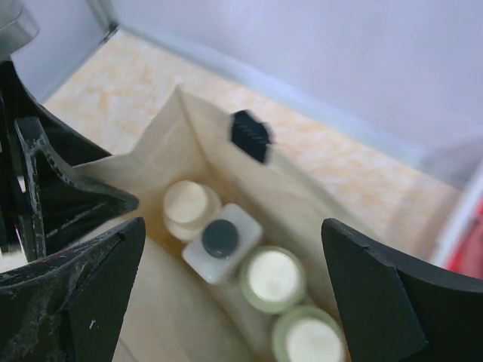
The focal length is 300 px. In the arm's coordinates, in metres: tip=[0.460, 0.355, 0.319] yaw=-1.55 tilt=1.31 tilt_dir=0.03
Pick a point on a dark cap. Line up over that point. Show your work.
Dark cap: at (219, 240)
Going straight down, the gripper lands at: (242, 269)
Offset right in the image ≈ -0.021 m
Offset up in the image ≈ 0.021 m
Image right, in the arm's axes = (cos(yaw), sin(yaw)) = (cos(-1.55), sin(-1.55)) = (0.021, -1.000)
Image up, in the arm's axes = (-sin(yaw), cos(yaw)) = (1.000, 0.021)
Move = offset right × image right + offset up × image up = -0.021 × (0.021, -1.000) + 0.021 × (1.000, 0.021) = (0.021, 0.021) m
New position = tip + move = (0.460, 0.355) + (0.021, 0.021) = (0.481, 0.376) m
Distance to move = √(0.021² + 0.021²) = 0.030 m
Already lined up (within 0.02 m)? 0.030 ≥ 0.02, so no
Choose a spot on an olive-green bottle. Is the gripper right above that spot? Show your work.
Olive-green bottle: at (272, 277)
Going straight down, the gripper lands at: (242, 269)
Offset right in the image ≈ 0.028 m
Offset up in the image ≈ -0.009 m
Image right, in the arm's axes = (cos(yaw), sin(yaw)) = (cos(-1.55), sin(-1.55)) = (0.021, -1.000)
Image up, in the arm's axes = (-sin(yaw), cos(yaw)) = (1.000, 0.021)
Move = offset right × image right + offset up × image up = 0.028 × (0.021, -1.000) + (-0.009) × (1.000, 0.021) = (-0.008, -0.028) m
New position = tip + move = (0.460, 0.355) + (-0.008, -0.028) = (0.452, 0.327) m
Distance to move = √((-0.008)² + (-0.028)²) = 0.029 m
Lined up (within 0.02 m)? 0.029 ≥ 0.02, so no
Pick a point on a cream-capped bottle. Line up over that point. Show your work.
Cream-capped bottle: at (188, 204)
Going straight down, the gripper lands at: (242, 269)
Offset right in the image ≈ -0.056 m
Offset up in the image ≈ 0.064 m
Image right, in the arm's axes = (cos(yaw), sin(yaw)) = (cos(-1.55), sin(-1.55)) = (0.021, -1.000)
Image up, in the arm's axes = (-sin(yaw), cos(yaw)) = (1.000, 0.021)
Move = offset right × image right + offset up × image up = -0.056 × (0.021, -1.000) + 0.064 × (1.000, 0.021) = (0.063, 0.057) m
New position = tip + move = (0.460, 0.355) + (0.063, 0.057) = (0.523, 0.412) m
Distance to move = √(0.063² + 0.057²) = 0.085 m
Already lined up (within 0.02 m)? 0.085 ≥ 0.02, so no
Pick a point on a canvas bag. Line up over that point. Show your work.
Canvas bag: at (158, 151)
Going straight down, the gripper lands at: (242, 269)
Offset right in the image ≈ -0.071 m
Offset up in the image ≈ 0.087 m
Image right, in the arm's axes = (cos(yaw), sin(yaw)) = (cos(-1.55), sin(-1.55)) = (0.021, -1.000)
Image up, in the arm's axes = (-sin(yaw), cos(yaw)) = (1.000, 0.021)
Move = offset right × image right + offset up × image up = -0.071 × (0.021, -1.000) + 0.087 × (1.000, 0.021) = (0.086, 0.073) m
New position = tip + move = (0.460, 0.355) + (0.086, 0.073) = (0.546, 0.428) m
Distance to move = √(0.086² + 0.073²) = 0.113 m
Already lined up (within 0.02 m)? 0.113 ≥ 0.02, so no
